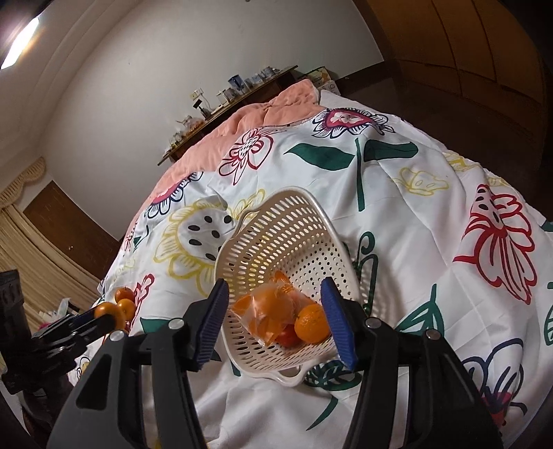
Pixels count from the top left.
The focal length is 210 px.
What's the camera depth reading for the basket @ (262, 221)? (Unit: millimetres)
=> 246 millimeters.
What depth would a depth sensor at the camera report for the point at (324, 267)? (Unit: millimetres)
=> 231 millimeters.
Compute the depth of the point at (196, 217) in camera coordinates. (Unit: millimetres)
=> 365 millimeters.
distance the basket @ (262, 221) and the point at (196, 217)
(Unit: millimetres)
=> 175 millimeters.
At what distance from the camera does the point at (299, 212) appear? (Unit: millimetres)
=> 230 millimeters.
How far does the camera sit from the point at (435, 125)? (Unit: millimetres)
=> 1123 millimeters.
